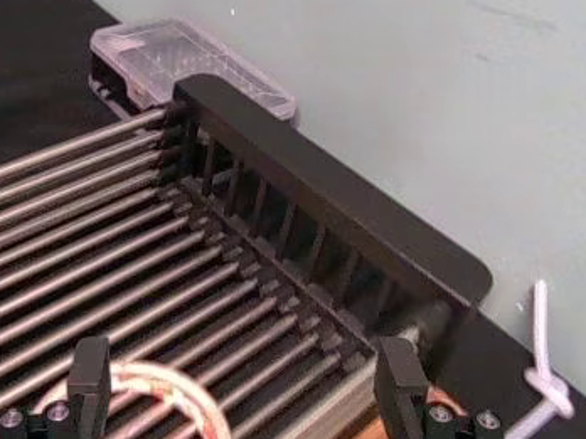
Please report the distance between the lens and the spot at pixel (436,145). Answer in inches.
Approximately 16.3 in.

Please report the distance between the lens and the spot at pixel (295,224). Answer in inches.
Approximately 14.9 in.

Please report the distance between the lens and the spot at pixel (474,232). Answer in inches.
Approximately 16.5 in.

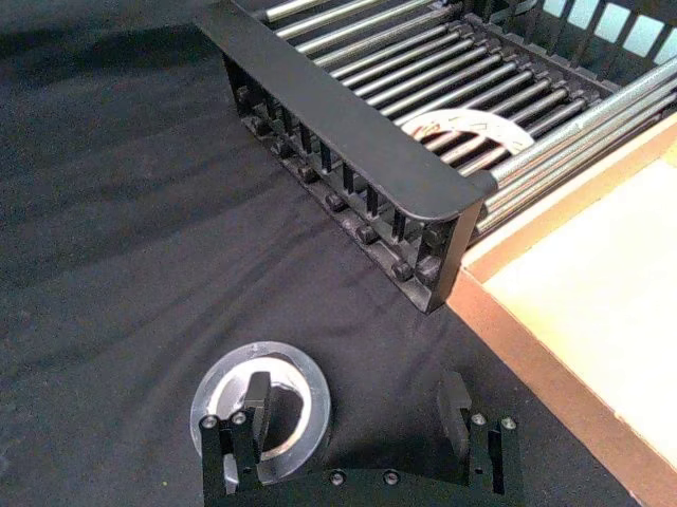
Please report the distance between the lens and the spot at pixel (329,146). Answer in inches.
Approximately 7.0 in.

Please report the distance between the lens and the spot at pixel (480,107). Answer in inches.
Approximately 12.5 in.

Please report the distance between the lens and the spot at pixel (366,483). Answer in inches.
Approximately 4.4 in.

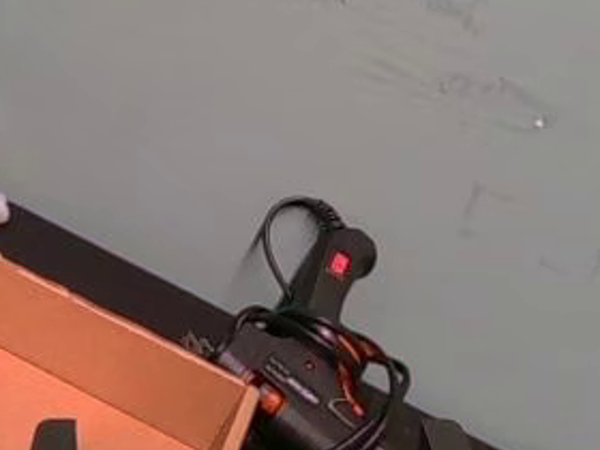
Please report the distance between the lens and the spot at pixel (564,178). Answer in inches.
Approximately 15.0 in.

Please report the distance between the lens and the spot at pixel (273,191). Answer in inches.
Approximately 16.1 in.

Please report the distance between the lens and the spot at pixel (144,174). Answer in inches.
Approximately 16.5 in.

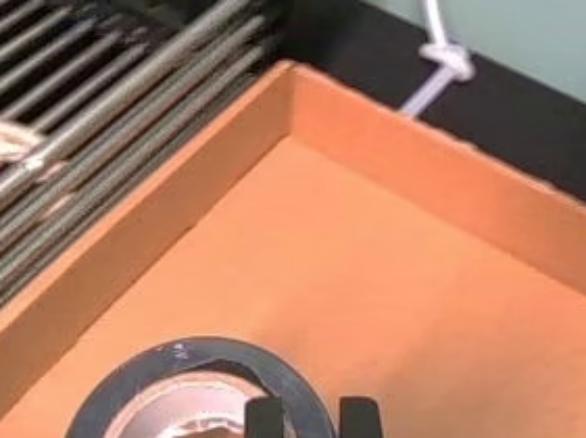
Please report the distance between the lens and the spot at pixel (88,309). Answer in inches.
Approximately 11.2 in.

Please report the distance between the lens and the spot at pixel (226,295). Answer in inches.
Approximately 11.9 in.

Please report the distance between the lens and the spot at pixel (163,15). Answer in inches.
Approximately 14.7 in.

